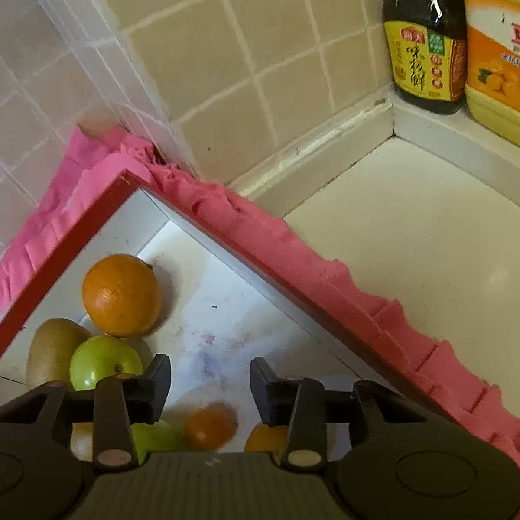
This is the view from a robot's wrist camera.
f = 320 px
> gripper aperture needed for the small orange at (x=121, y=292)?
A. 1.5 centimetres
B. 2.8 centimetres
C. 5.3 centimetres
C
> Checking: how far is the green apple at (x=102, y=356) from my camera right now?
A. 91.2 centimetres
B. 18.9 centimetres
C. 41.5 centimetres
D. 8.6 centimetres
B
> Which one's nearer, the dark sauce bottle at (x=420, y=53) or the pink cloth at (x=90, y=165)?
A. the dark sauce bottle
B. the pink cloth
A
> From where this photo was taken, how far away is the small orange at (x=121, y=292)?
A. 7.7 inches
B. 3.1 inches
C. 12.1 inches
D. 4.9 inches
A
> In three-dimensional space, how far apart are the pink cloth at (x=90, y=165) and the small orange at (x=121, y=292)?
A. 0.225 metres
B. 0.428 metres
A
